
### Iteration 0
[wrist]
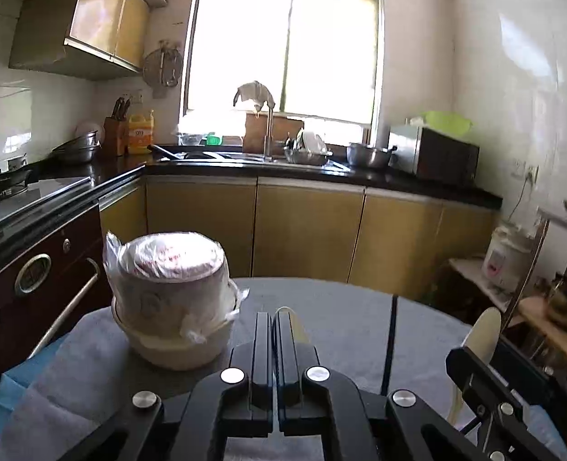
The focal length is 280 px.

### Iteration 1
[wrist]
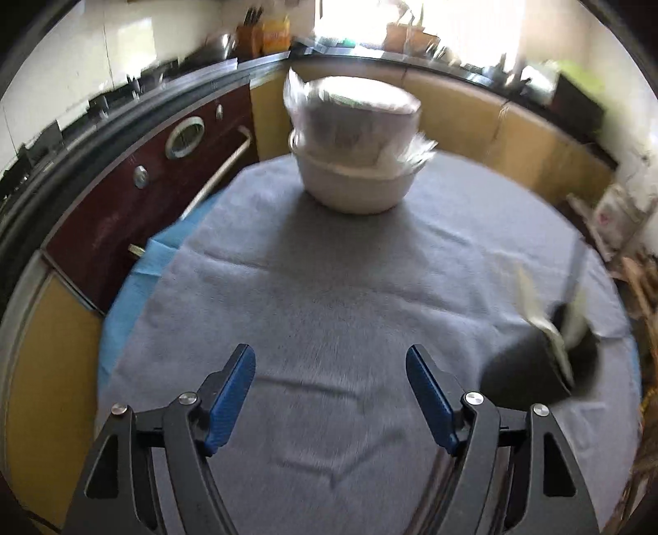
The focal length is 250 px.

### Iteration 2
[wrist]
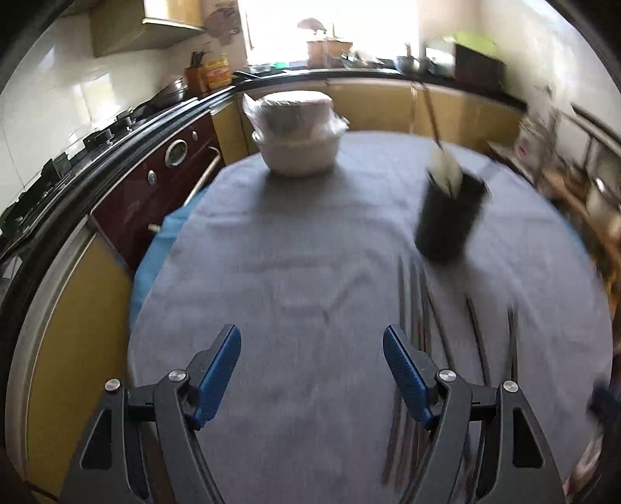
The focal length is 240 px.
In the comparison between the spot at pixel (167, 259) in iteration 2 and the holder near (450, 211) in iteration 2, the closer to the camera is the holder near (450, 211) in iteration 2.
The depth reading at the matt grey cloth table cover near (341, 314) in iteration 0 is 0.50 meters.
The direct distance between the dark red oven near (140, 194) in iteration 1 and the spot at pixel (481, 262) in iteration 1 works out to 0.47 meters.
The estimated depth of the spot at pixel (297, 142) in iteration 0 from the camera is 1.23 meters.
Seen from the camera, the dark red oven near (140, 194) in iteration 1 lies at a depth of 0.26 meters.
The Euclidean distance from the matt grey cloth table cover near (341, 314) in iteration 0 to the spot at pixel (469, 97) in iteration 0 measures 1.71 meters.
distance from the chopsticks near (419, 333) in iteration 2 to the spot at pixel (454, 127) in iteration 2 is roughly 1.30 meters
